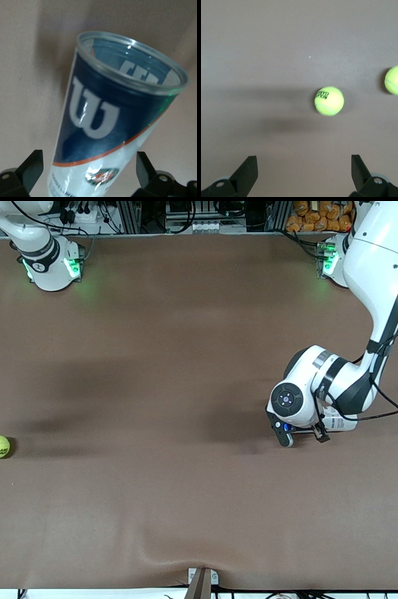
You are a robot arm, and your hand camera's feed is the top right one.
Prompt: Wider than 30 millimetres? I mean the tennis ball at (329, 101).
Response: Yes

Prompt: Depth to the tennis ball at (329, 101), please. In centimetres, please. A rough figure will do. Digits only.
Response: 35

